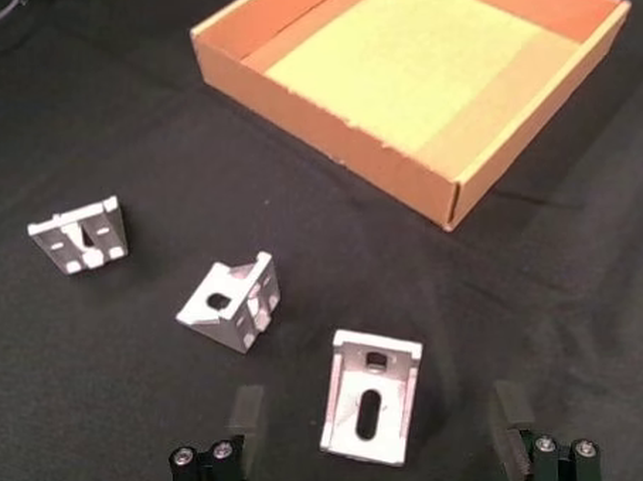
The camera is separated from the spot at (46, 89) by 0.378 m.
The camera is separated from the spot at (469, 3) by 0.415 m.
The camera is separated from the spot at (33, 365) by 0.269 m.
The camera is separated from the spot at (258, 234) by 0.305 m.
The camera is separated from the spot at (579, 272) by 0.285 m.
